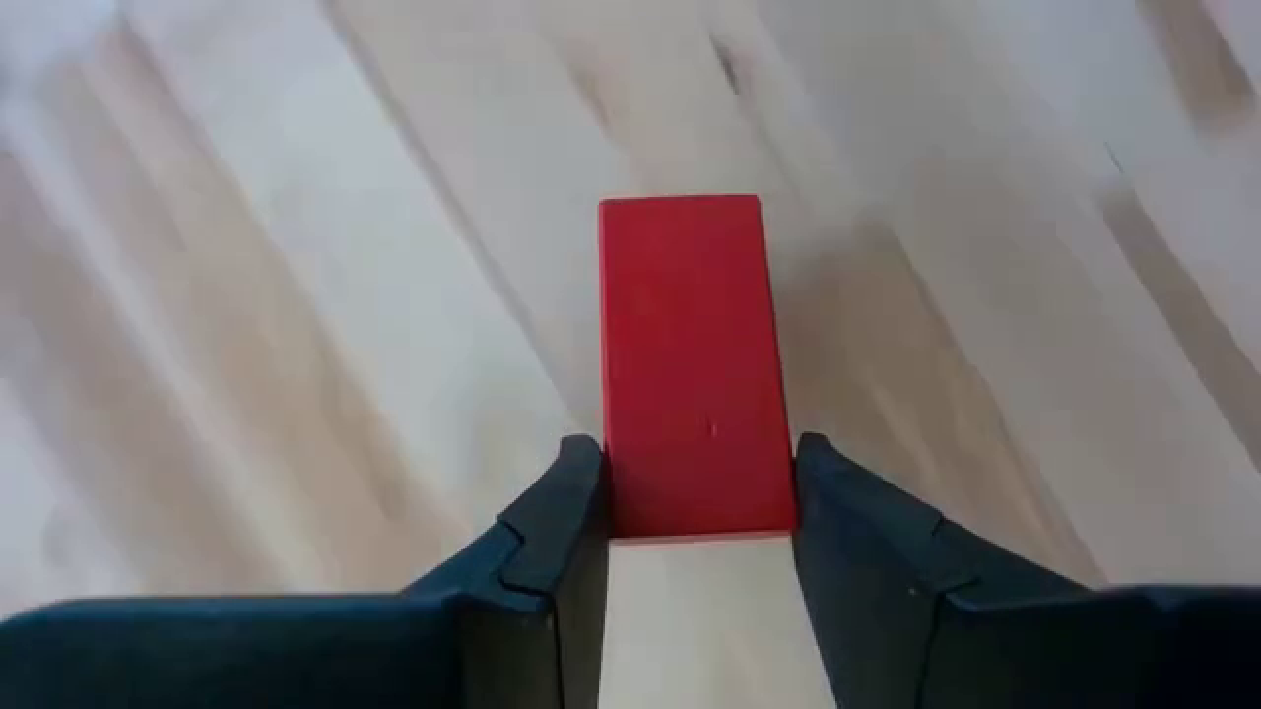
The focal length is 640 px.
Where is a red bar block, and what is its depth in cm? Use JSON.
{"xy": [698, 446], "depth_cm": 10.1}
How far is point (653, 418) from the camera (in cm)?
10.3
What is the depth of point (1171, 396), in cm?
15.3
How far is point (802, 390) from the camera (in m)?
0.16
